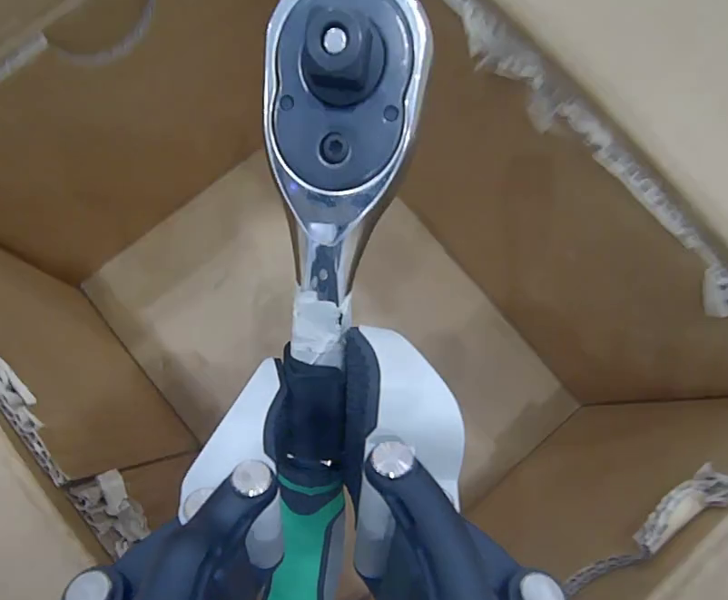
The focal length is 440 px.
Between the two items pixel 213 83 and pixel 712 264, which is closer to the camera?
pixel 712 264

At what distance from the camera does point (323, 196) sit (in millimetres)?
95

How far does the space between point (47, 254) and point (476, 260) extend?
0.861 ft

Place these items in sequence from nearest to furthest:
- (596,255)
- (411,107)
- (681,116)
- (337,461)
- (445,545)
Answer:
1. (445,545)
2. (411,107)
3. (337,461)
4. (681,116)
5. (596,255)

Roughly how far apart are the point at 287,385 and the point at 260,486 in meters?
0.034

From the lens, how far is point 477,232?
27.4cm

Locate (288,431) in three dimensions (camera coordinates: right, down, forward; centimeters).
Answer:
(-1.9, 3.4, 10.7)

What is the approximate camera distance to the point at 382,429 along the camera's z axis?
9.3 cm

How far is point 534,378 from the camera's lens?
0.302m

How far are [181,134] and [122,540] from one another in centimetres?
21.4

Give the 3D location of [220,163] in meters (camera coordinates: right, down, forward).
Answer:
(-0.100, -0.091, 0.304)

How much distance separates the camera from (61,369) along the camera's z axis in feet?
0.604

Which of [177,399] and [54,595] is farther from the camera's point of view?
[177,399]

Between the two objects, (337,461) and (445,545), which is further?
(337,461)

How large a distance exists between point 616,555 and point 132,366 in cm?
27.4

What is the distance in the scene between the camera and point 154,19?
0.632 feet

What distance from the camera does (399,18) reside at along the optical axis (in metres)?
0.085

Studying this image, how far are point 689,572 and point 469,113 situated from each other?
19.7 centimetres

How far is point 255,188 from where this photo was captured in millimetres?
316

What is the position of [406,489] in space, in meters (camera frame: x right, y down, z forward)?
(0.007, 0.035, 0.077)

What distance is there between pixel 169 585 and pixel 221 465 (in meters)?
0.029

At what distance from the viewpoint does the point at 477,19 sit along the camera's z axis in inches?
6.94

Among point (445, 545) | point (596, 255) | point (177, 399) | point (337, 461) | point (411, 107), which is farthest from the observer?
point (177, 399)
